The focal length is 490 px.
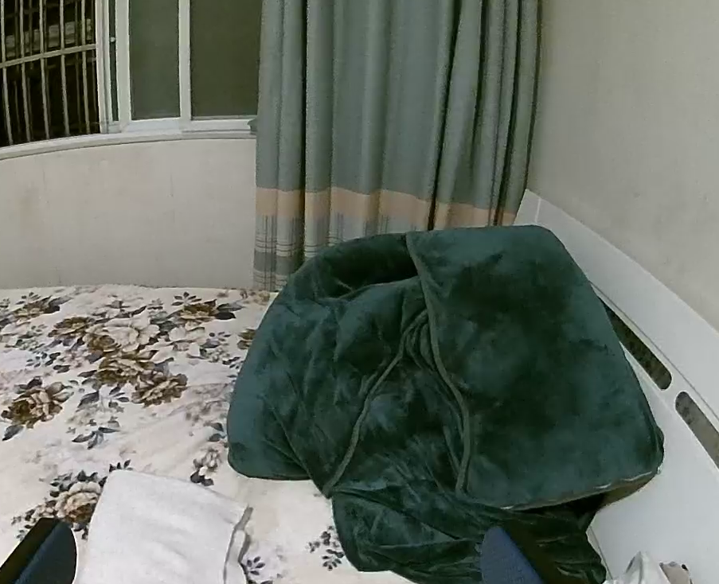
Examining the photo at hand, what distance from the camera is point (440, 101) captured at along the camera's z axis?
1.482 metres

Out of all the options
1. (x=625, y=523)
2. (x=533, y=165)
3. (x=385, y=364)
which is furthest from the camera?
(x=533, y=165)

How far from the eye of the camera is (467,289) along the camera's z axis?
1042 mm

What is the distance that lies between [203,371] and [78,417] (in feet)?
1.100

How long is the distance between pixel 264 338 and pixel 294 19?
108.7cm

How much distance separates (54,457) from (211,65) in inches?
60.28

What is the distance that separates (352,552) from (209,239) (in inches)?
48.64

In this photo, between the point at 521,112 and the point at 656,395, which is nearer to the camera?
the point at 656,395

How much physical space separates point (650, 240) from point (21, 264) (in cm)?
209.6

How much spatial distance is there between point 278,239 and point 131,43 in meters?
1.073

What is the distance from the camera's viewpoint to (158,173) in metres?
1.594

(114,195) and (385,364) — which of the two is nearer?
(385,364)

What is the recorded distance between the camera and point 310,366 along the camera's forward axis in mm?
1038

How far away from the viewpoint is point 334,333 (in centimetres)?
107.1

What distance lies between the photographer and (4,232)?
1.600m

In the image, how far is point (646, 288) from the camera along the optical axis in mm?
853

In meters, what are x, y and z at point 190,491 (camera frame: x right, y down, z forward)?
(-0.321, 0.381, 0.852)

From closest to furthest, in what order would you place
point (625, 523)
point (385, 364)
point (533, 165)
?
point (625, 523), point (385, 364), point (533, 165)

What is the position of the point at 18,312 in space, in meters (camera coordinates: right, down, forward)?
(-1.087, 0.023, 1.317)

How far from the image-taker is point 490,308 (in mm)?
1007

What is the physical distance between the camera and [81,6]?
1623 mm

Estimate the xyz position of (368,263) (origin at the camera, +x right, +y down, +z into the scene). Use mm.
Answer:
(22, -68, 1182)

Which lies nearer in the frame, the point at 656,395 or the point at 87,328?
the point at 656,395
